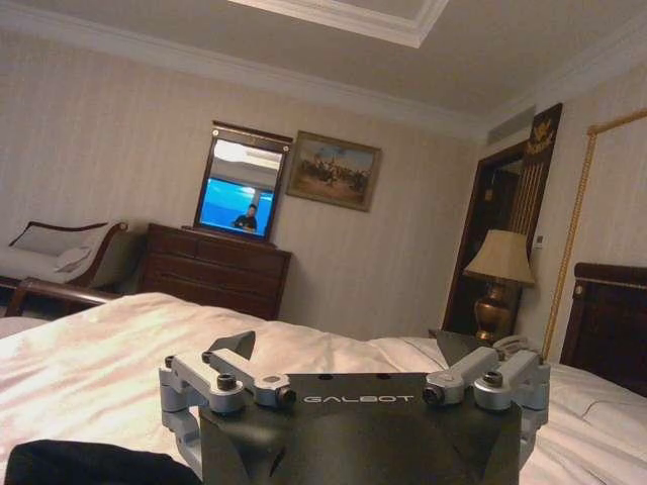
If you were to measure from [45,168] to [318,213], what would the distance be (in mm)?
2481

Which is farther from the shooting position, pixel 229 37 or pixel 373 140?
pixel 373 140

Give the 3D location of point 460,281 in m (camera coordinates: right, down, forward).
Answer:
(1.254, 0.323, 3.704)

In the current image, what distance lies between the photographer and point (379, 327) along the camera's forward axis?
3.796m

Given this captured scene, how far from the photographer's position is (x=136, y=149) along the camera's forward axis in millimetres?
3603

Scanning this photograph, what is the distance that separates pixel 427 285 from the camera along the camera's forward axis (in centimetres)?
383.3

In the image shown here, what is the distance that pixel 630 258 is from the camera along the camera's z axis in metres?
1.855

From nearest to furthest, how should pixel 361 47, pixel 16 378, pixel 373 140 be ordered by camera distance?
pixel 16 378, pixel 361 47, pixel 373 140

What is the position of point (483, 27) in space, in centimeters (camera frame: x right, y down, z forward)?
(97.6, -135.2, 244.7)

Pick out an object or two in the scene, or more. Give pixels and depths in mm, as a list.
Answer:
- black fabric (91, 464): 516 mm

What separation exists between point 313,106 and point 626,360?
304.9 centimetres

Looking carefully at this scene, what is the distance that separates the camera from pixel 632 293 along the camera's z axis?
1751mm

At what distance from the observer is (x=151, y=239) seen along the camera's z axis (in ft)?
10.369

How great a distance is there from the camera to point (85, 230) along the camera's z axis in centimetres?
351.4

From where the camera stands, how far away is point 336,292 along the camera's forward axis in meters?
3.762

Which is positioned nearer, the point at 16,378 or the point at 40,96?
the point at 16,378

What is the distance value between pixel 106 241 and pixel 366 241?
7.133 feet

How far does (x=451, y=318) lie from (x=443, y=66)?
2168 mm
